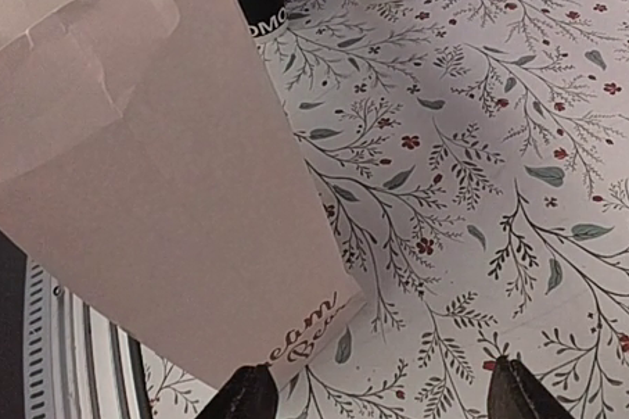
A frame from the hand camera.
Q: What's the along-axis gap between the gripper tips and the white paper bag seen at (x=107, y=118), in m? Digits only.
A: 0.063
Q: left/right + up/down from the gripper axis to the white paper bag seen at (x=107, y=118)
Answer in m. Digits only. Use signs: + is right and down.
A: [-0.086, -0.037]
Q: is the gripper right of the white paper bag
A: Yes
